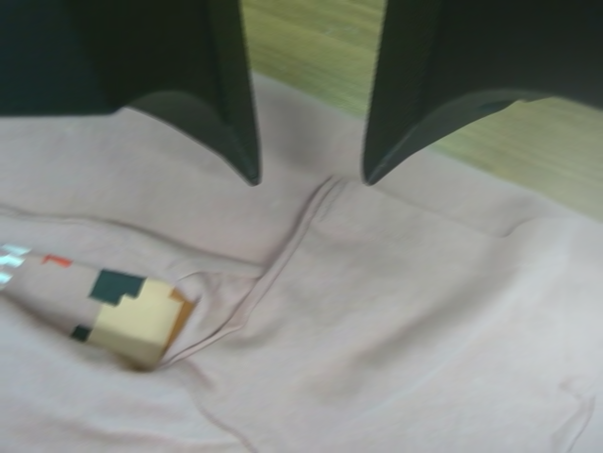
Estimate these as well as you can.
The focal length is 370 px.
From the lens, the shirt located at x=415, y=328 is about 20 centimetres away.
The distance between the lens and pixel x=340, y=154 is 19 centimetres.
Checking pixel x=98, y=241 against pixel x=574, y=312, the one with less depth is pixel x=98, y=241.
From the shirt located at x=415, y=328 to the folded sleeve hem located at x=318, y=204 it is 8 centimetres.
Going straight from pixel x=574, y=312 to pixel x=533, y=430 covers 7 centimetres.
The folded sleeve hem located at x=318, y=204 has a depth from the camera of 19 centimetres.
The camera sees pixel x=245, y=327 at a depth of 19 centimetres.
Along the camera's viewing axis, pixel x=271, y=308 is 19 centimetres out.
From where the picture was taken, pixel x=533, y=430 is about 21 centimetres away.
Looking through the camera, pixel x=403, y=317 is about 20 centimetres away.
